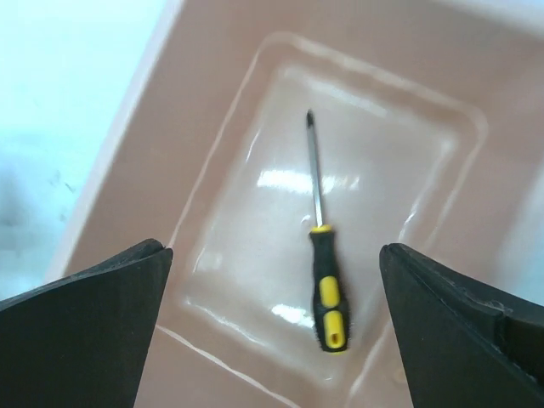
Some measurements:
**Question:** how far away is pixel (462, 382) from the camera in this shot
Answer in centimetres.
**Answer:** 8.1

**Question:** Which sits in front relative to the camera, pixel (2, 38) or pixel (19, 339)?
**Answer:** pixel (19, 339)

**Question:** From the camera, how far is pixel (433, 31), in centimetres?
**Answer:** 20.0

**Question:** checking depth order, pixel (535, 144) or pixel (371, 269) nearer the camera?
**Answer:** pixel (535, 144)

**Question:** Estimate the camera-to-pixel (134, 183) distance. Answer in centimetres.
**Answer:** 22.8

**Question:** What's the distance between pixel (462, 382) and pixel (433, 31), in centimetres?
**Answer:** 18.6

